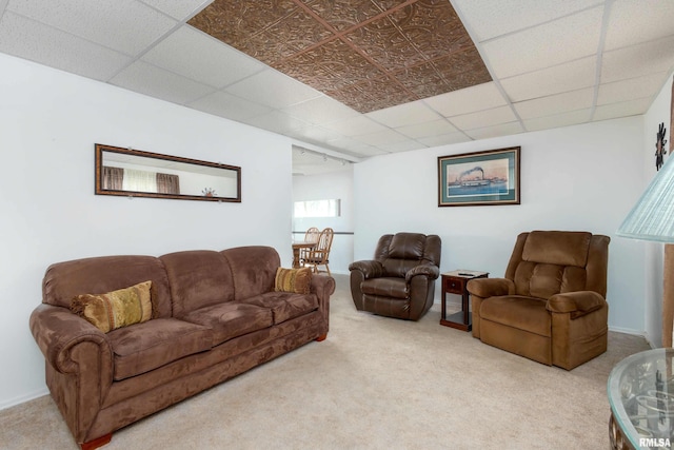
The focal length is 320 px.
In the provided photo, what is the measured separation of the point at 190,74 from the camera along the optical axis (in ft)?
8.00

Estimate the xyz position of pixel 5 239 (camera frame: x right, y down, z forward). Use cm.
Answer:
(-222, 10, 213)

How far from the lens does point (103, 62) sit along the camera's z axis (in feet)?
7.37

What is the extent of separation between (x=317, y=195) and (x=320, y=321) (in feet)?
15.7

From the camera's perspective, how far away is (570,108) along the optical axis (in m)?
3.15

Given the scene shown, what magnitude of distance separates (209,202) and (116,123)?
3.44ft

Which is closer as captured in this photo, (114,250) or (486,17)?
(486,17)

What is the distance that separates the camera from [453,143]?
4547 mm

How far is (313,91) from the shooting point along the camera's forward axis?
2.75 m

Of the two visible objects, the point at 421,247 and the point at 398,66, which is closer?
the point at 398,66

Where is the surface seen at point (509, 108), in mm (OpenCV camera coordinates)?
(1710, -1161, 3152)

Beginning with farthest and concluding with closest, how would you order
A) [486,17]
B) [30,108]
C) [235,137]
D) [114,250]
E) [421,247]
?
[421,247], [235,137], [114,250], [30,108], [486,17]

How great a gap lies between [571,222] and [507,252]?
78cm

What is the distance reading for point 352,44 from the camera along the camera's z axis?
2.03m

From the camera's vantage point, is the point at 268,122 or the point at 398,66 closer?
the point at 398,66

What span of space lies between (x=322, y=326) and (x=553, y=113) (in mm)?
3226

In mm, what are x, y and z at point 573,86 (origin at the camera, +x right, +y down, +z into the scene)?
(1981, -1156, 2660)

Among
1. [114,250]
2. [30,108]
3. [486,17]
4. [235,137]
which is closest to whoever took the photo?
[486,17]

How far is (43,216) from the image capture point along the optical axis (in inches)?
89.8

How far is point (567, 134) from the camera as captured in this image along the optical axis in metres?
3.74

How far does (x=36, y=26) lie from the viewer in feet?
5.99

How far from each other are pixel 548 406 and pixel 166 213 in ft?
11.0

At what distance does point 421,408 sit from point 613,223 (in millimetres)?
3169
